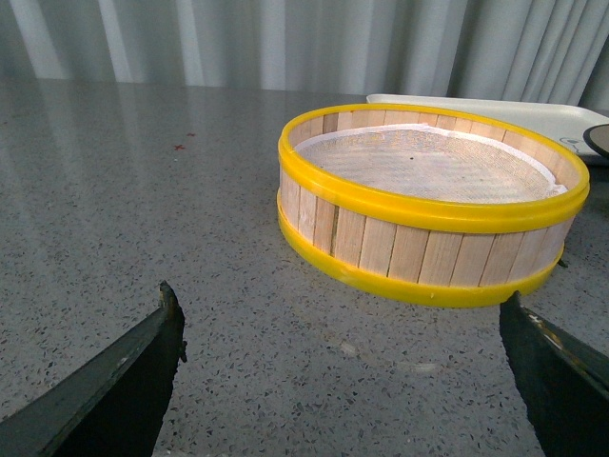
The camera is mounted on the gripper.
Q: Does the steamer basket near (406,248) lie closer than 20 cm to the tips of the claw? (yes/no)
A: Yes
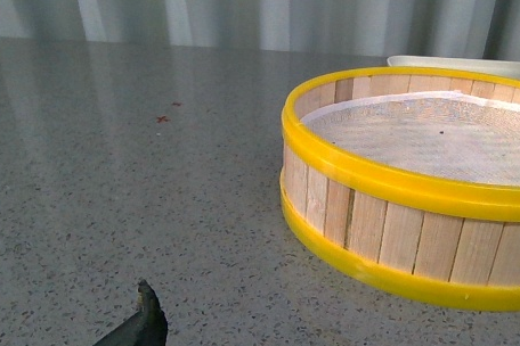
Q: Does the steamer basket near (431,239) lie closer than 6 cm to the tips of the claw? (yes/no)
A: No
